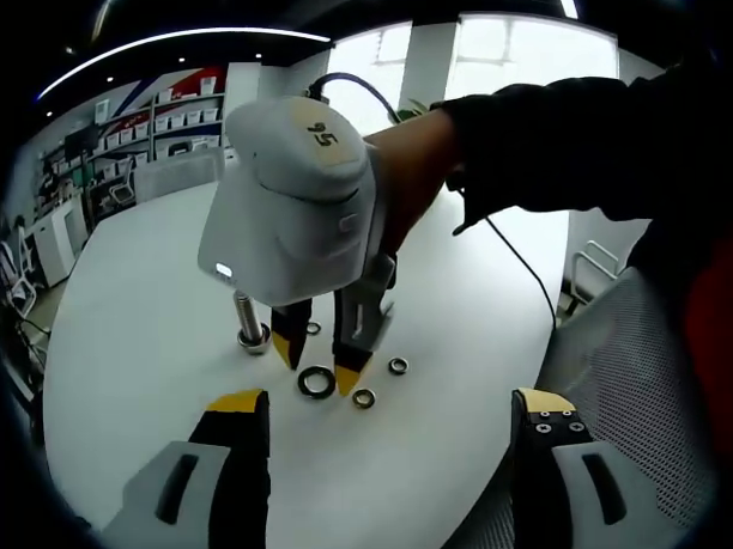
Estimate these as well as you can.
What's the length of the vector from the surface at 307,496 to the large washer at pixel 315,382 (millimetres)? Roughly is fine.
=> 105 millimetres
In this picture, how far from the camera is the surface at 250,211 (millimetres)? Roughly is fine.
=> 70 millimetres
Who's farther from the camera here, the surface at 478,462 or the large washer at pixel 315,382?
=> the large washer at pixel 315,382
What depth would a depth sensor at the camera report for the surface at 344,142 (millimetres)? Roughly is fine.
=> 67 millimetres
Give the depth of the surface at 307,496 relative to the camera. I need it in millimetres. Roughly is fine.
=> 121 millimetres
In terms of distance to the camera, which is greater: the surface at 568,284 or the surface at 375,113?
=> the surface at 375,113
